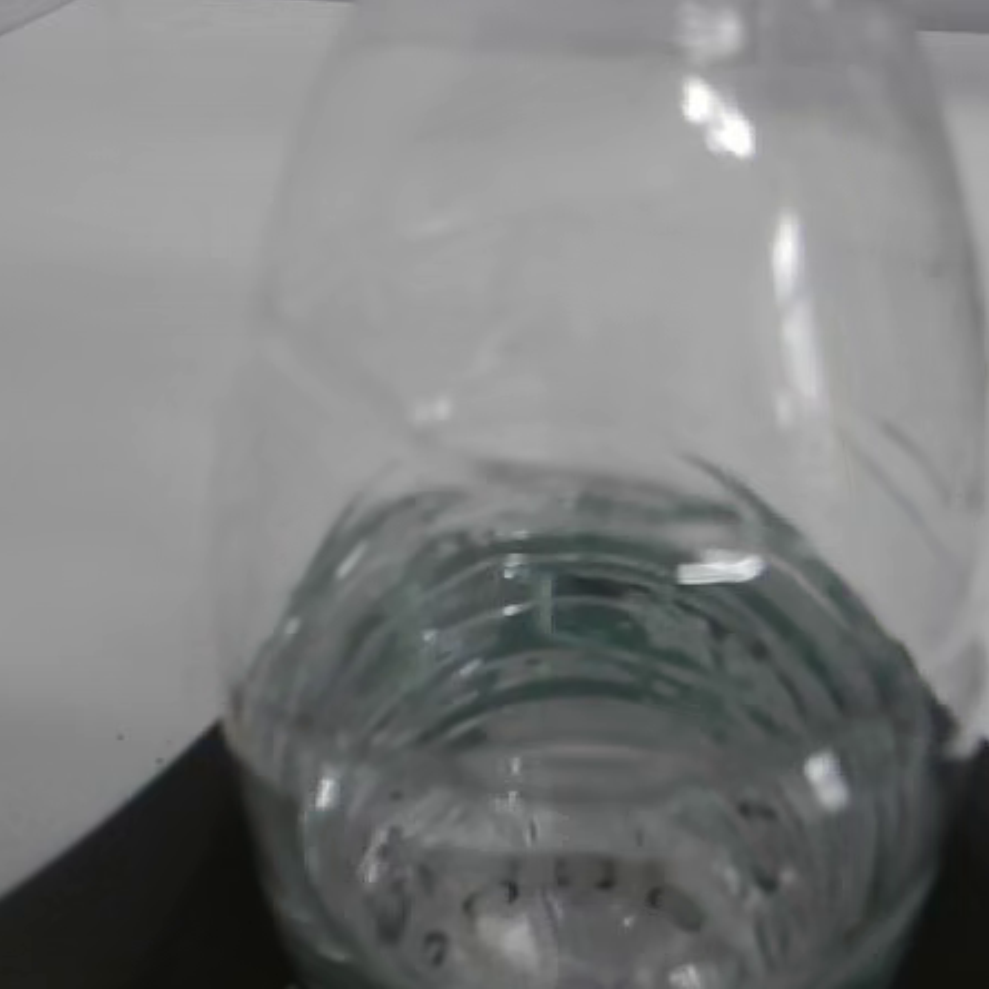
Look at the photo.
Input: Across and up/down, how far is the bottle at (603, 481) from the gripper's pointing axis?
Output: 0.3 inches right, 1.5 inches down
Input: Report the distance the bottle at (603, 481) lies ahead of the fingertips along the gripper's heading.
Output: 6.1 inches
